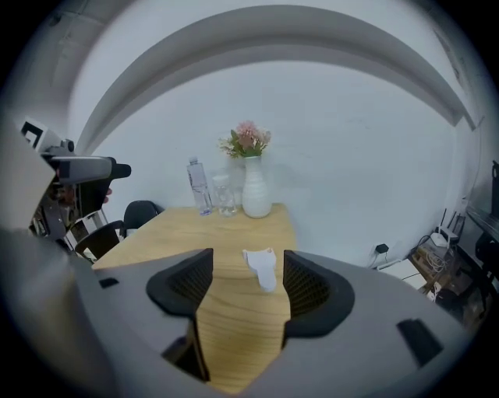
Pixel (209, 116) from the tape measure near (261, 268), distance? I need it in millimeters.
around 532 millimeters
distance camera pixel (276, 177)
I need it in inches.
around 17.7 inches
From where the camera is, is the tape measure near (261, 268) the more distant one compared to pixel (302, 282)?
yep
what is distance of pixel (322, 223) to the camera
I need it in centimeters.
around 48.1 centimeters
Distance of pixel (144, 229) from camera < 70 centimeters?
yep
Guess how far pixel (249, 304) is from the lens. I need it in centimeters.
around 14.7 centimeters
